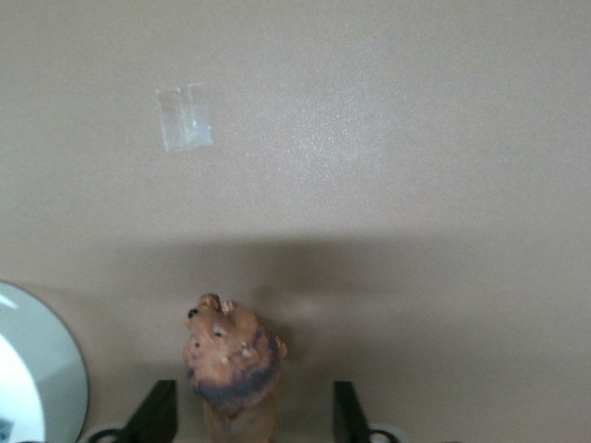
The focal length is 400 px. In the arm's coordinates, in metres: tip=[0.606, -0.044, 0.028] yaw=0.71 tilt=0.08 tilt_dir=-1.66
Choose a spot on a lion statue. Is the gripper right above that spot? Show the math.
Lion statue: at (233, 394)
Going straight down, the gripper lands at: (254, 399)
Offset right in the picture ≈ -0.002 m
Offset up in the picture ≈ 0.019 m
Picture right, in the arm's axes = (cos(yaw), sin(yaw)) = (cos(0.71), sin(0.71)) = (0.758, 0.652)
Picture up, in the arm's axes = (-sin(yaw), cos(yaw)) = (-0.652, 0.758)
Move = offset right × picture right + offset up × picture up = -0.002 × (0.758, 0.652) + 0.019 × (-0.652, 0.758) = (-0.014, 0.013) m
New position = tip + move = (0.606, -0.044) + (-0.014, 0.013) = (0.592, -0.031) m
Length of the move = √((-0.014)² + 0.013²) = 0.019 m
Lined up (within 0.02 m)? 0.019 < 0.02, so yes
